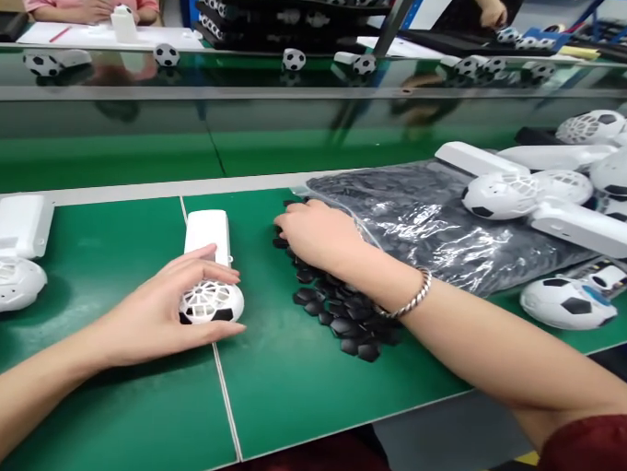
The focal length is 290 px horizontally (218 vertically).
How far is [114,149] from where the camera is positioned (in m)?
1.168

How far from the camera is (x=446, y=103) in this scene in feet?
6.862

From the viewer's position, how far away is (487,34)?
1632 mm

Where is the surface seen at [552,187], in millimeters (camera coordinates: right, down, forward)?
(247, -69, 364)

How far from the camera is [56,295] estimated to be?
0.773 feet

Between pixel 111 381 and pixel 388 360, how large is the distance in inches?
9.47

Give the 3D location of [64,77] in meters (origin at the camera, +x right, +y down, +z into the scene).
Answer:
(-0.580, -0.497, 0.566)

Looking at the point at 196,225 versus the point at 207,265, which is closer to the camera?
the point at 207,265

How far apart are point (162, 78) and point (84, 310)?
0.864 meters

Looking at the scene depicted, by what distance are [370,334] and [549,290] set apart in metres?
0.186

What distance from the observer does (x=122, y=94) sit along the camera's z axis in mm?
1108

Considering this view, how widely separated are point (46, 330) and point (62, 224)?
0.157m

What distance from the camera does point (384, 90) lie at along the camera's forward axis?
305.5 centimetres

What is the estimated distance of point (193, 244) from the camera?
279 millimetres

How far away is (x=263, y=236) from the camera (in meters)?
0.339

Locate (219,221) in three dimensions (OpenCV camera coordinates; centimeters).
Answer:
(-10.7, -2.2, 30.8)

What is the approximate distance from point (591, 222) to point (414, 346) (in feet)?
0.803

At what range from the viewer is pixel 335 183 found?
15.22 inches

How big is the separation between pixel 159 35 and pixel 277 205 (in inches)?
40.18
